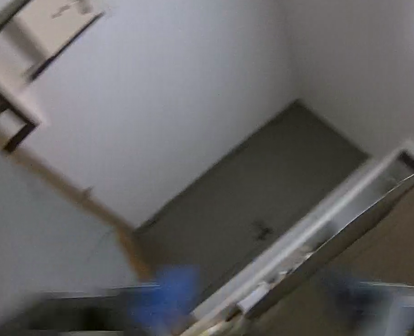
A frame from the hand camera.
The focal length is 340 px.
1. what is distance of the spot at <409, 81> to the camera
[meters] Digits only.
1.61
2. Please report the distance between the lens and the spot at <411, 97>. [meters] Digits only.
1.68
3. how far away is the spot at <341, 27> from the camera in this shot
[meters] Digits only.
1.82
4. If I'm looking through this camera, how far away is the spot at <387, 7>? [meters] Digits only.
1.42
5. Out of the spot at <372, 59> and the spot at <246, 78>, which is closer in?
spot at <372, 59>
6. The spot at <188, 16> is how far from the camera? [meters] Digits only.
1.90
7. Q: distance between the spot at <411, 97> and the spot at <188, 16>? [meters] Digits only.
1.40
